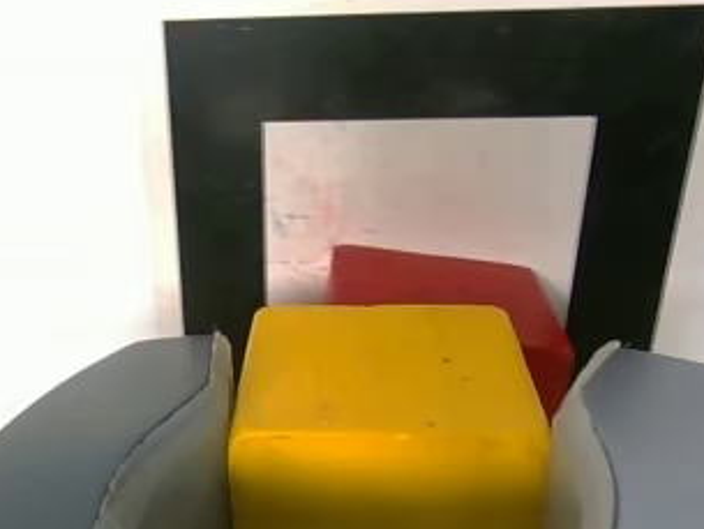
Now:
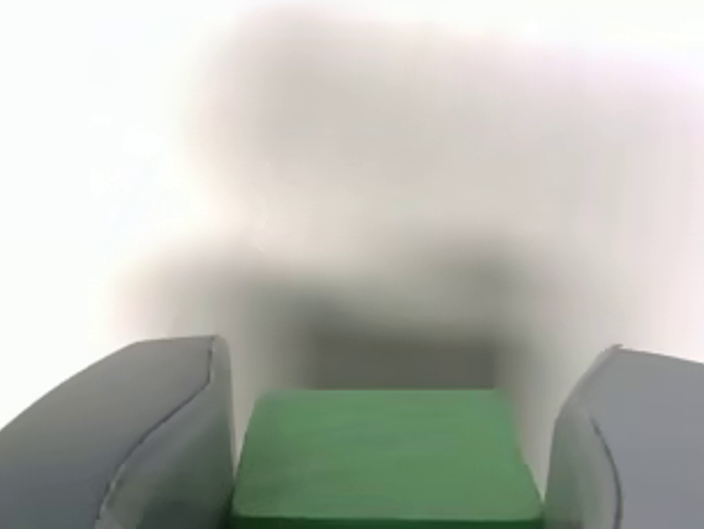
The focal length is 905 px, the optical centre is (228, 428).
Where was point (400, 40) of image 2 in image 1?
out of view
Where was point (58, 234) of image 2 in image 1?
out of view
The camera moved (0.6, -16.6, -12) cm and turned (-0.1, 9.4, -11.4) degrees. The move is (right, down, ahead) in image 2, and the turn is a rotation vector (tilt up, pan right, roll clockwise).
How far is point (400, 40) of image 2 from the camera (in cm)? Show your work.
In image 1: out of view, so can't triangulate
Depth by eye ≈ 18.5 cm
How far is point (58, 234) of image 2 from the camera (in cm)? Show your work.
In image 1: out of view, so can't triangulate
Depth by eye ≈ 20.9 cm
